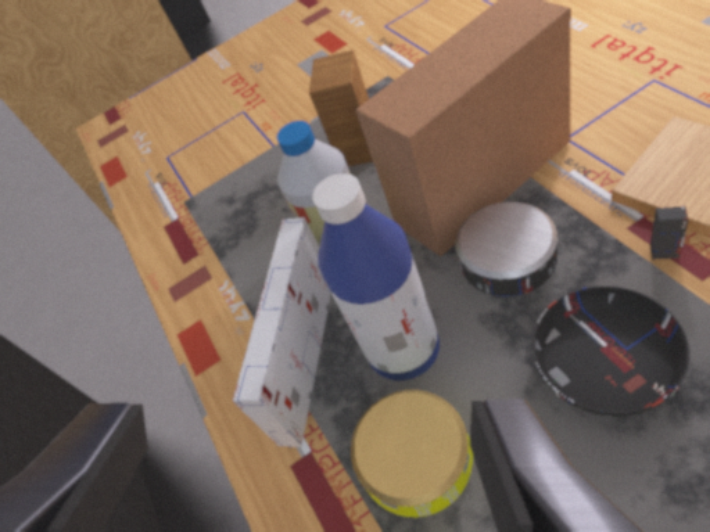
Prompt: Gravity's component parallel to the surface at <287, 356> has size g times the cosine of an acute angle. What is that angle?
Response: 0°

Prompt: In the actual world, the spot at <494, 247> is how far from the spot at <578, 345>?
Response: 10.4 cm

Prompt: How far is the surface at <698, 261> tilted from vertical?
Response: 90°

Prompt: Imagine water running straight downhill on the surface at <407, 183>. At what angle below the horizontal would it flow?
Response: 90°

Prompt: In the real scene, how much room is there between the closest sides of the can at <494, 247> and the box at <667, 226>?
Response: 7.4 cm

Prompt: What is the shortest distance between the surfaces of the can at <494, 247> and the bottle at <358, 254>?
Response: 5.0 cm

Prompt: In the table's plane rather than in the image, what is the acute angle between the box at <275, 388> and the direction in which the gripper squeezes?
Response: 81°

